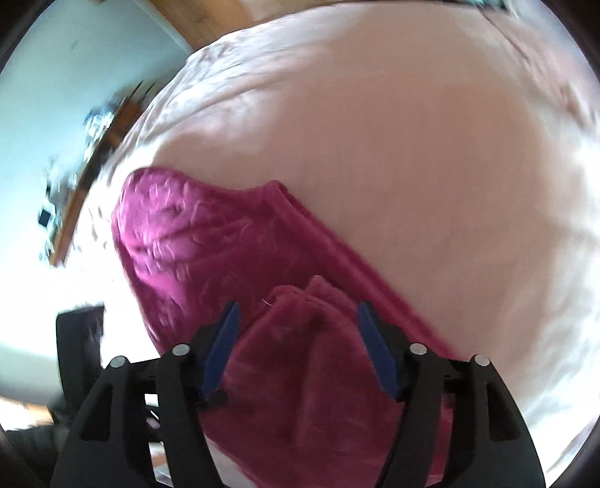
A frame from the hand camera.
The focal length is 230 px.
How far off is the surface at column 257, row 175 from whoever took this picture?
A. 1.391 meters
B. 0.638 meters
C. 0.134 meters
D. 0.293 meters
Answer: D. 0.293 meters
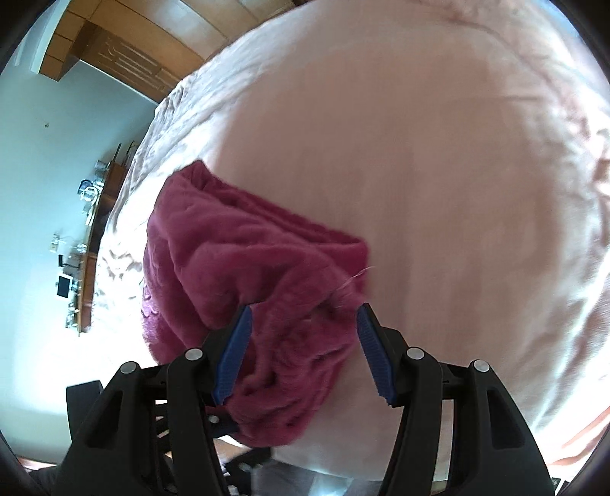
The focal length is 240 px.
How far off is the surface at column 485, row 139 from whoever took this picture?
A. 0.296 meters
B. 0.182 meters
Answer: B. 0.182 meters
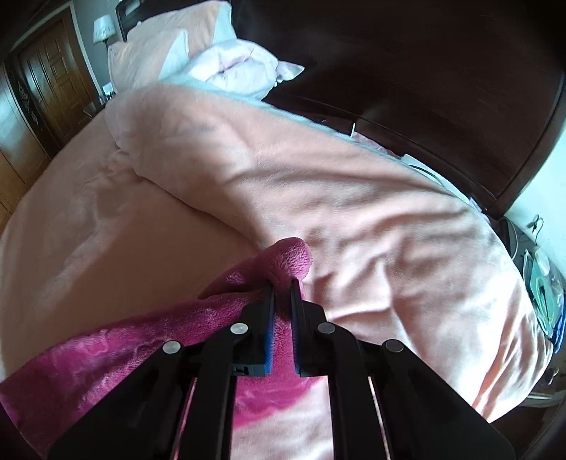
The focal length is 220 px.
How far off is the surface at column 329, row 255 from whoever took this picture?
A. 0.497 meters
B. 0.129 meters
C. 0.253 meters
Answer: C. 0.253 meters
